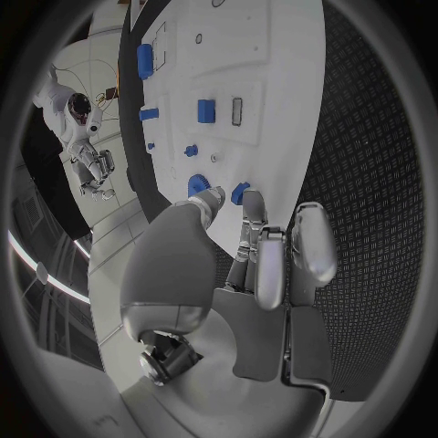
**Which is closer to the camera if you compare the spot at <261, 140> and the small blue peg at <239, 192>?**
The spot at <261, 140>

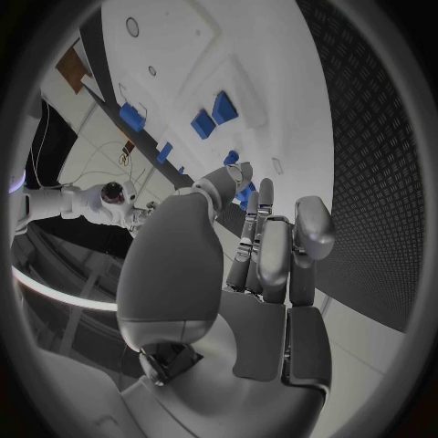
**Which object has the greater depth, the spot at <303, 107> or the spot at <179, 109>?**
The spot at <179, 109>

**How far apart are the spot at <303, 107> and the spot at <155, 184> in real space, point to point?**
207 cm

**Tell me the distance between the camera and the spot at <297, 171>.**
11 cm

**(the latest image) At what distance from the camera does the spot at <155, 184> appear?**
177 cm

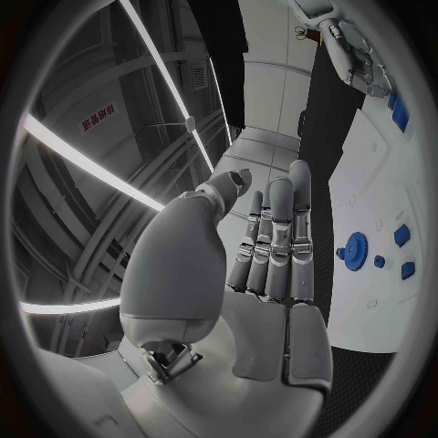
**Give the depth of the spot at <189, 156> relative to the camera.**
261 cm

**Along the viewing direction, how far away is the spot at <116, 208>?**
162 cm

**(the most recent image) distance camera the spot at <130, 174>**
179 cm

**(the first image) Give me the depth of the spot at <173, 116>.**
18 cm

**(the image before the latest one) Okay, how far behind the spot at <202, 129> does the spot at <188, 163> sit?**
15 cm

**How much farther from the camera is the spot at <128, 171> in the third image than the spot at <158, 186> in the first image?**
136 cm

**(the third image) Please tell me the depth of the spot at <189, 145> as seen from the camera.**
252 cm

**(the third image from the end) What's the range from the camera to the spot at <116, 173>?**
143 cm

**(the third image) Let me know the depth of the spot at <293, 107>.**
140 cm

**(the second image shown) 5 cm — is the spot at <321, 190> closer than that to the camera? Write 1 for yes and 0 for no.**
0

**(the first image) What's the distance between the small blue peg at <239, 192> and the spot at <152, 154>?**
30 cm

